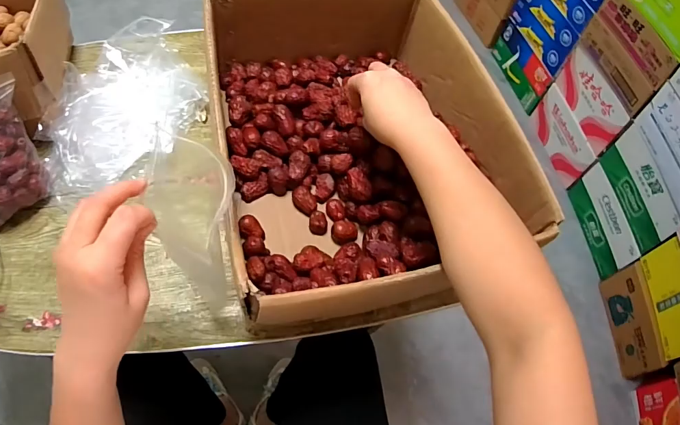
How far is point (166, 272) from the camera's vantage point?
1.533 ft

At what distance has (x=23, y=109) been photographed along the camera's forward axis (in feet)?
1.39

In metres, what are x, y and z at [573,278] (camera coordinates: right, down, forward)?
(0.876, 0.263, 1.382)

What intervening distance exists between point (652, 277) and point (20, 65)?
1.71 metres

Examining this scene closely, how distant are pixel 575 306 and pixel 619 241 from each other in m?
0.28

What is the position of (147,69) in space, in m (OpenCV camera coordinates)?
(-0.292, -0.218, 0.569)

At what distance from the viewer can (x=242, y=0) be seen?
51.3 centimetres

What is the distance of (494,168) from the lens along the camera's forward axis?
50.1cm

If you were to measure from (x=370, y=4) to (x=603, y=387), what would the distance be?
55.42 inches

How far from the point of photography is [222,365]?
1.07m

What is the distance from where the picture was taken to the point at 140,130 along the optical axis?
513mm

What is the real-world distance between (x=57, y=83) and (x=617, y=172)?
1.64 meters

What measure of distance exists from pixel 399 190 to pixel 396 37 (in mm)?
316

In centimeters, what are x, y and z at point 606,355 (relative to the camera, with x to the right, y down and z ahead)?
(96.9, 53.2, 123.0)

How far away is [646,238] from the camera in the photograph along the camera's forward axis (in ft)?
3.86

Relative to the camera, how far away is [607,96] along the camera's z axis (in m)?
1.28

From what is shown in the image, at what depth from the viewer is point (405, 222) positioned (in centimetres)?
48.3

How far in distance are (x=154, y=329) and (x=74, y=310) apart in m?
0.21
